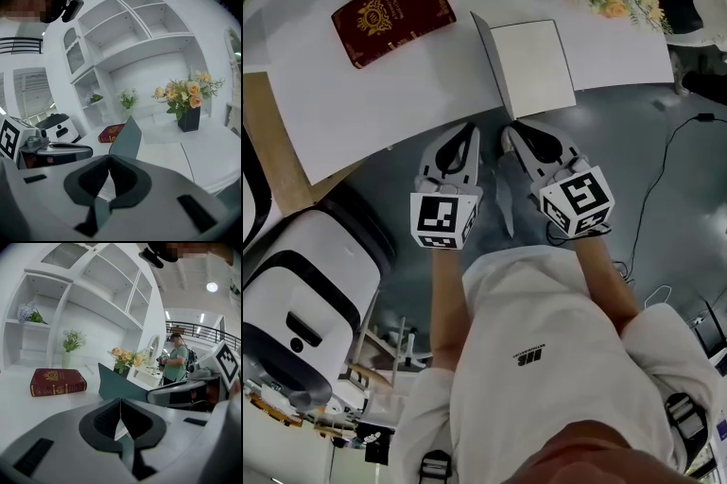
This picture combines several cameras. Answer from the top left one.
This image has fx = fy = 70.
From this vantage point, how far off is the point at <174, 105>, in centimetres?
The estimated depth of the point at <174, 105> from the camera is 25.7cm.
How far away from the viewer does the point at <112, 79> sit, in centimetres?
The camera sees the point at <112, 79> at a depth of 64.5cm.
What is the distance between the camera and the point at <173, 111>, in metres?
In camera coordinates, the point at <173, 111> has a depth of 0.271m.
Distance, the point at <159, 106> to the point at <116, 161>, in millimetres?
The actual distance between the point at <159, 106> and the point at <116, 161> is close to 658mm.
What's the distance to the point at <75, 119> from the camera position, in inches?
From the viewpoint of this photo, the point at <75, 119> is 42.3in away.
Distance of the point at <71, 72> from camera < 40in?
yes
